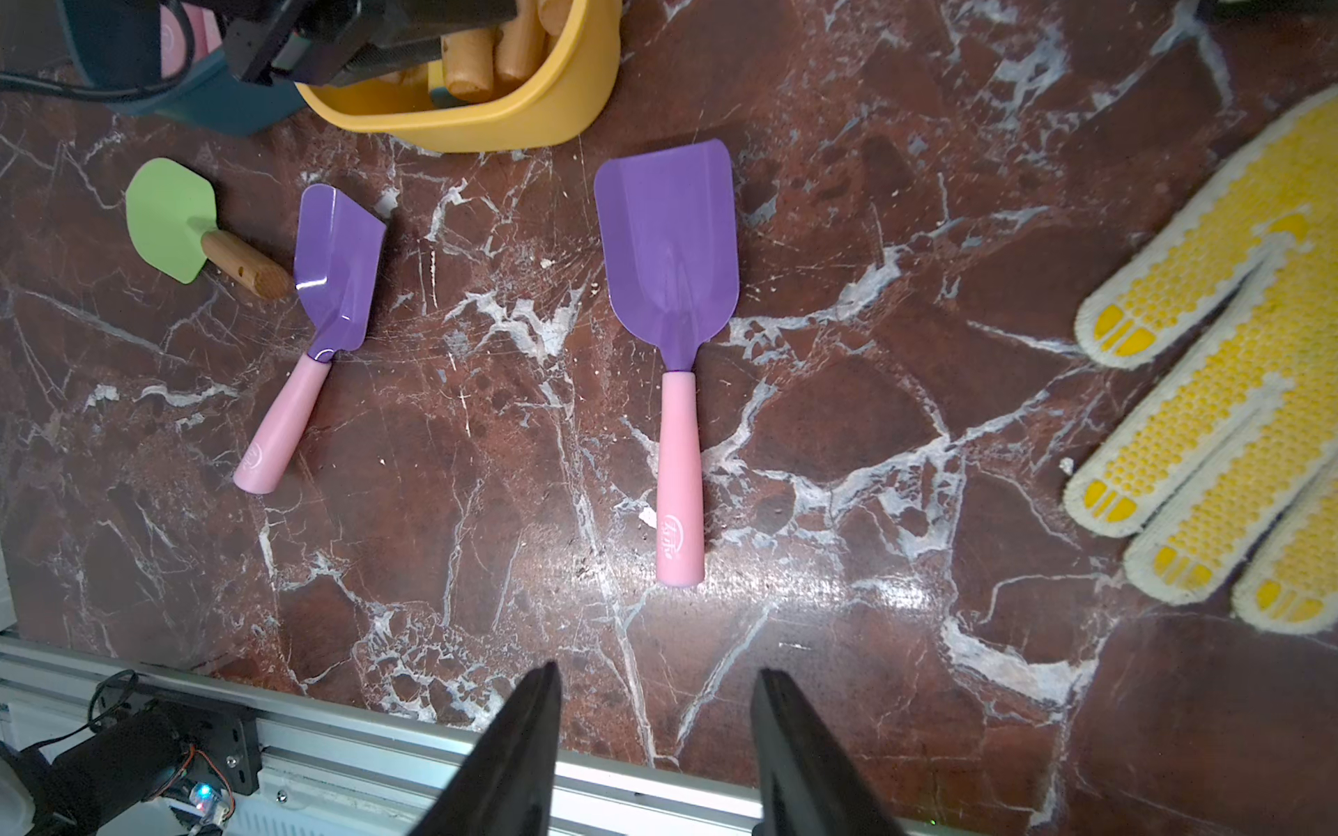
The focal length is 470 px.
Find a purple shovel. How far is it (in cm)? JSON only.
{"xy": [341, 233], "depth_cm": 29.5}
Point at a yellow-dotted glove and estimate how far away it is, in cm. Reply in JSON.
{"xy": [1154, 483], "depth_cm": 19.7}
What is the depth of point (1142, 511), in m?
0.200
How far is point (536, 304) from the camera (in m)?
0.278
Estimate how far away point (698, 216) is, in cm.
23.1
